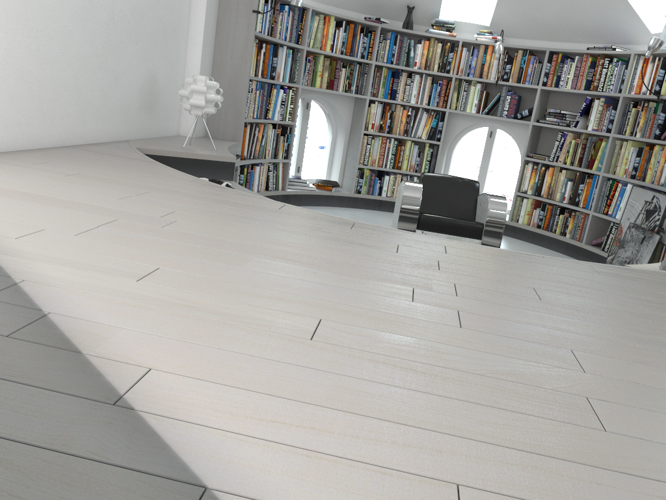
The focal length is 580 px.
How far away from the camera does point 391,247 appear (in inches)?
86.5

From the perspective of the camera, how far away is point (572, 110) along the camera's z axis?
623 cm

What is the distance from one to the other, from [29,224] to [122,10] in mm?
2471

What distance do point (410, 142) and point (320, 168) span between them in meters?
20.8

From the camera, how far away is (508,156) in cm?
3024

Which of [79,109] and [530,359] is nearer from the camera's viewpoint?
[530,359]

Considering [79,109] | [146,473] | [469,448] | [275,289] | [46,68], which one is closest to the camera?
[146,473]

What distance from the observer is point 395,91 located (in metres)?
6.57

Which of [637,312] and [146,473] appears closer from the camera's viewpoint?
[146,473]

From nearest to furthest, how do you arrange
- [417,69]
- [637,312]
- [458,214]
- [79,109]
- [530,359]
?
[530,359] → [637,312] → [79,109] → [458,214] → [417,69]

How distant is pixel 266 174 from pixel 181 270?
174 inches

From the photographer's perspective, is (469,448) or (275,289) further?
(275,289)

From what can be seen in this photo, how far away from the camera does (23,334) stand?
1.08 metres

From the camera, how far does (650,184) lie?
16.5 ft

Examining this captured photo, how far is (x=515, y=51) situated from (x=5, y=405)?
663 cm

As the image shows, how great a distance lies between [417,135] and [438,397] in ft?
19.1

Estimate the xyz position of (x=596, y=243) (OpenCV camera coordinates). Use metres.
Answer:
(2.61, 0.10, 5.71)

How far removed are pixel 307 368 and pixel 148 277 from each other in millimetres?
573

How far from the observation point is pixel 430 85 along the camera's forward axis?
21.6ft

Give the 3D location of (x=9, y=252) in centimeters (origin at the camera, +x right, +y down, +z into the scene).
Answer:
(-84, 5, 150)

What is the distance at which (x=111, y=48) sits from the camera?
3.70 meters

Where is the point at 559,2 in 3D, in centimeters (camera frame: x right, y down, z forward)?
(229, -232, 582)

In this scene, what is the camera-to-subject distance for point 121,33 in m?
3.79
